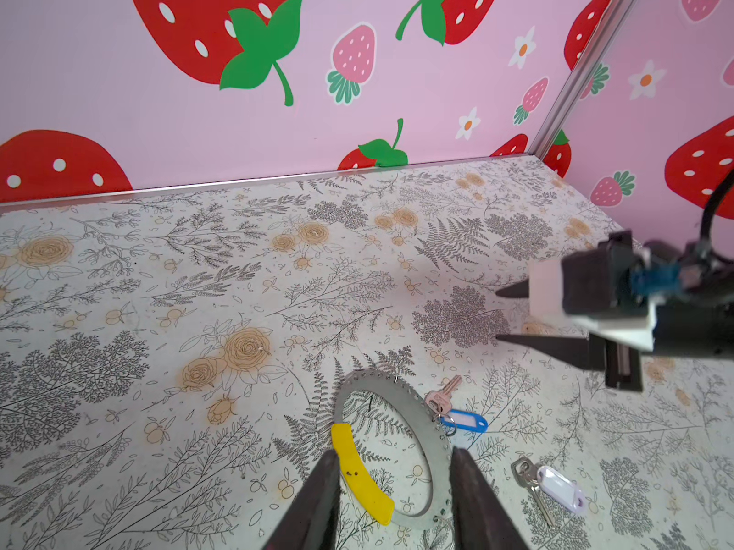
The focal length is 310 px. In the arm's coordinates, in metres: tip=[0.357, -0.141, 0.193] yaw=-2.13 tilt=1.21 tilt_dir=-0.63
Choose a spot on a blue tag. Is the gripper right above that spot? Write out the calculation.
Blue tag: at (470, 420)
Where the gripper would land: (345, 538)
Offset right in the picture ≈ 0.111 m
Offset up in the picture ≈ 0.086 m
Picture right, in the arm's axes = (cos(yaw), sin(yaw)) = (cos(-2.13), sin(-2.13)) = (-0.531, -0.848)
Picture up, in the arm's axes = (-sin(yaw), cos(yaw)) = (0.848, -0.531)
Move = offset right · picture right + offset up · picture up = 0.111 · (-0.531, -0.848) + 0.086 · (0.848, -0.531) = (0.014, -0.140) m
New position = tip + move = (0.357, -0.141) + (0.014, -0.140) = (0.371, -0.281) m
Distance to move = √(0.014² + (-0.140)²) = 0.141 m
Lined up (within 0.02 m)? 0.141 ≥ 0.02, so no
